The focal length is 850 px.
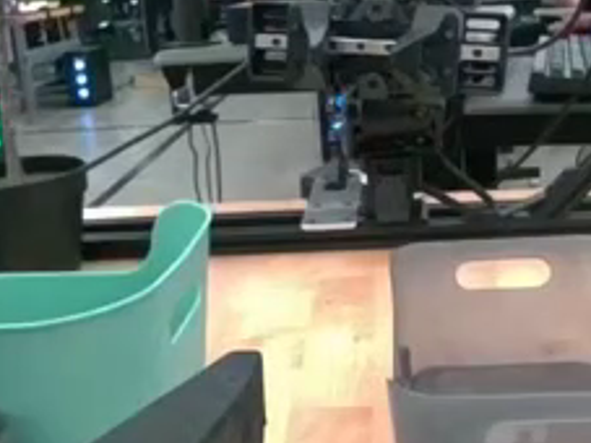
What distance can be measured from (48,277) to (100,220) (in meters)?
0.306

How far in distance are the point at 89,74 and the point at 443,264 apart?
18.154ft

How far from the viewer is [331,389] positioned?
52.0 centimetres

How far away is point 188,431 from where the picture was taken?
0.081 m

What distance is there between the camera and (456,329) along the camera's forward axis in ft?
1.714

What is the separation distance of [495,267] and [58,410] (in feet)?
0.890

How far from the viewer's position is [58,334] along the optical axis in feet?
1.189

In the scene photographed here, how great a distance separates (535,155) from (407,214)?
15.14 inches

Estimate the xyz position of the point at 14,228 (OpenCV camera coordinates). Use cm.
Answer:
(-22.5, 0.5, 69.5)

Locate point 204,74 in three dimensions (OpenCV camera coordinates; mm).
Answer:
(-125, -206, 1195)

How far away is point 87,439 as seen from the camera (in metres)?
0.386

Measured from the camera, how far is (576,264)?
50.5 cm

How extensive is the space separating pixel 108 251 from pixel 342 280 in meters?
0.237

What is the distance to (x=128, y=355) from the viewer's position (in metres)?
0.380

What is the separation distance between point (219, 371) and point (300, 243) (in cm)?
67.0

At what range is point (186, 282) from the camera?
0.414 metres

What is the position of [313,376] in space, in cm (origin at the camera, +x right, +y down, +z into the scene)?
(1.3, 9.9, 53.7)

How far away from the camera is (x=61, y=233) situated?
72.0cm
